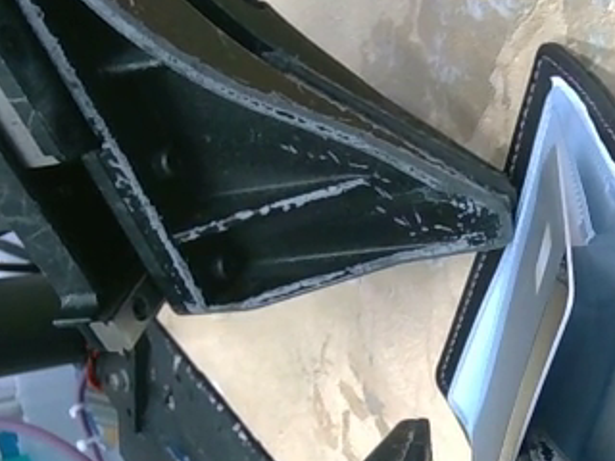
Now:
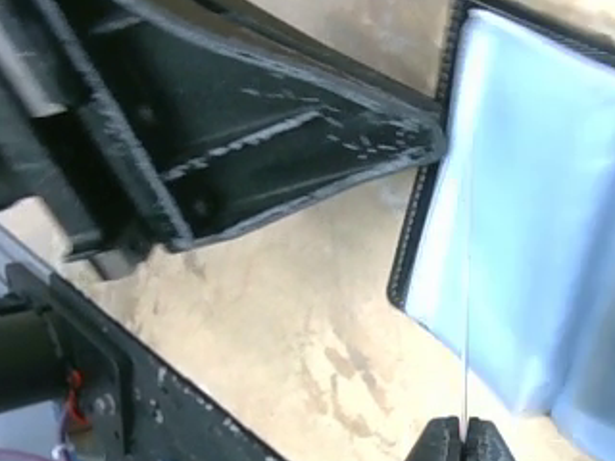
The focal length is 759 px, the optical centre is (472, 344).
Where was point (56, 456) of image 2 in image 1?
[73, 415]
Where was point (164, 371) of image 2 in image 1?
[179, 359]
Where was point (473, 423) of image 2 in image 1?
moved
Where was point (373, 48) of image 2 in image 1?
[421, 73]
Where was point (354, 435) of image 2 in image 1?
out of view
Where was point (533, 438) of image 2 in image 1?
out of view
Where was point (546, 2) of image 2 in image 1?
out of view
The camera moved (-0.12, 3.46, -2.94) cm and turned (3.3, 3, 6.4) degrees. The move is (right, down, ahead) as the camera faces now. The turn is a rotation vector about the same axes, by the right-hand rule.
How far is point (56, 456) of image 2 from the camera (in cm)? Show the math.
Same point in image 1: (73, 415)
Lens distortion: small
Corrected for the turn = (73, 415) rotated by (-3.3, -3, -6.4) degrees = (30, 510)
Parallax in y = 510 − 456 = 54 px
Pixels from centre = 510 − 344 = 166 px
Depth = (focal length × move down − pixels from centre × move ahead) / parallax = (759 × 3.46 − 166 × (-2.94)) / 54 = (2626.14 − (-488.04)) / 54 = 3114.18 / 54 = 57.7 cm
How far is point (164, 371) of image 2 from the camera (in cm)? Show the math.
Same point in image 1: (179, 359)
Lens distortion: small
Corrected for the turn = (179, 359) rotated by (-3.3, -3, -6.4) degrees = (137, 439)
Parallax in y = 439 − 371 = 68 px
Pixels from centre = 439 − 344 = 95 px
Depth = (focal length × move down − pixels from centre × move ahead) / parallax = (759 × 3.46 − 95 × (-2.94)) / 68 = (2626.14 − (-279.3)) / 68 = 2905.44 / 68 = 42.7 cm
